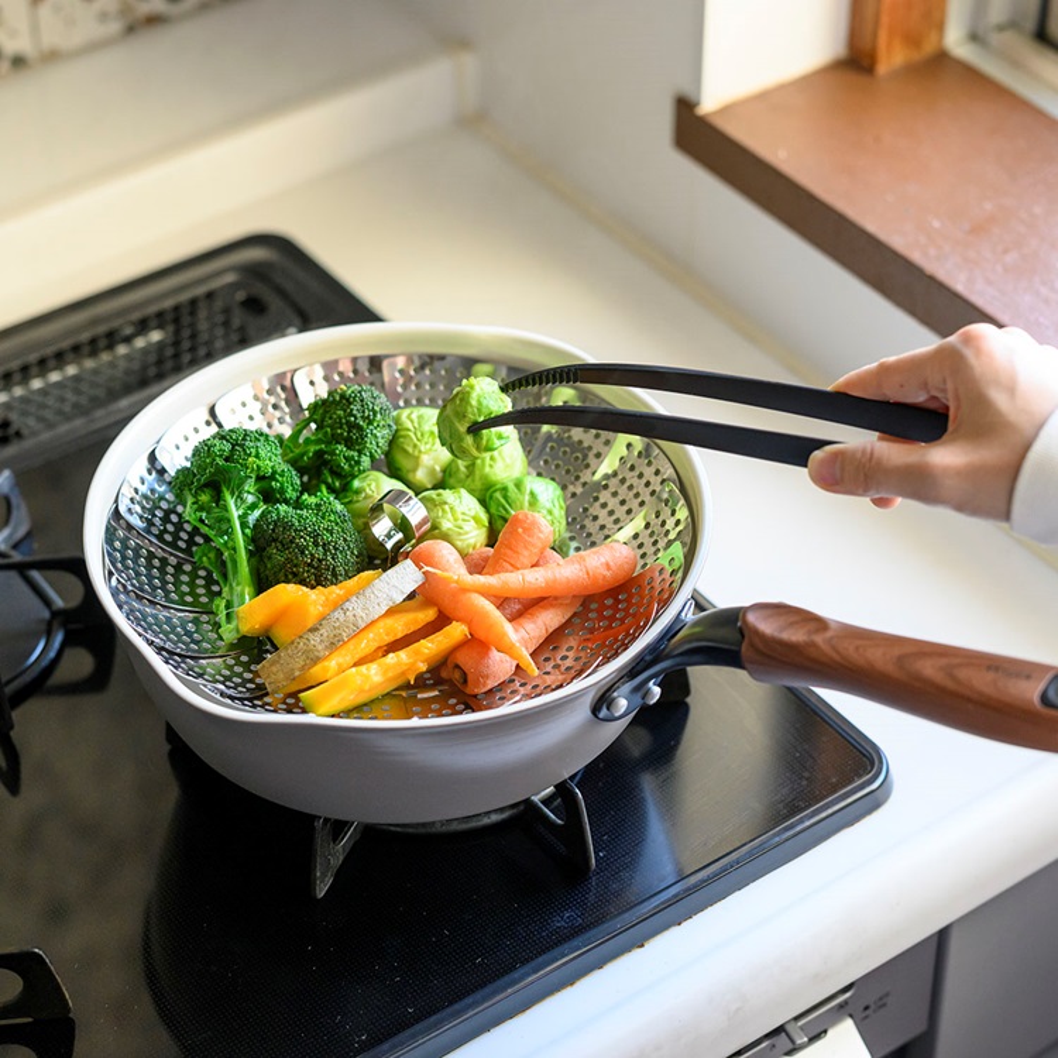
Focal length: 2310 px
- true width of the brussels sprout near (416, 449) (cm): 2.5
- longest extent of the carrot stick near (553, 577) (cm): 8.2
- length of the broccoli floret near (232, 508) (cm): 8.5
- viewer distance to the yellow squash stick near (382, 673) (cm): 85.6
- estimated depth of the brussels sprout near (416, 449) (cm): 96.2
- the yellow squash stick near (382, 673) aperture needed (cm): 1.2
